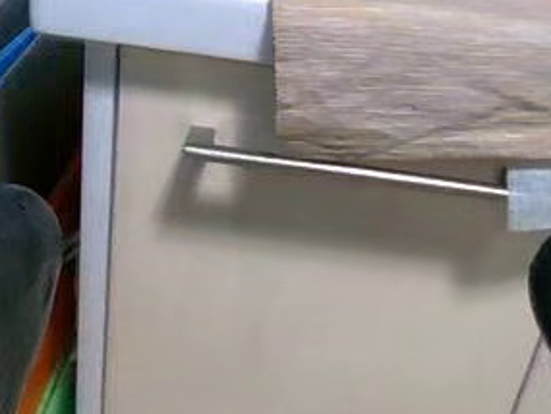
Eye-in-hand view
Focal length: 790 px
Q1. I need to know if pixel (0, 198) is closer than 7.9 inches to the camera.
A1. yep

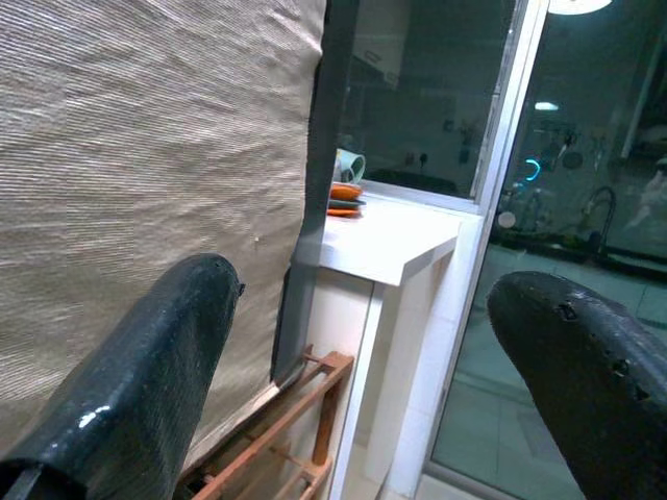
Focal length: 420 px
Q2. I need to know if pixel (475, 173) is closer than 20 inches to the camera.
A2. nope

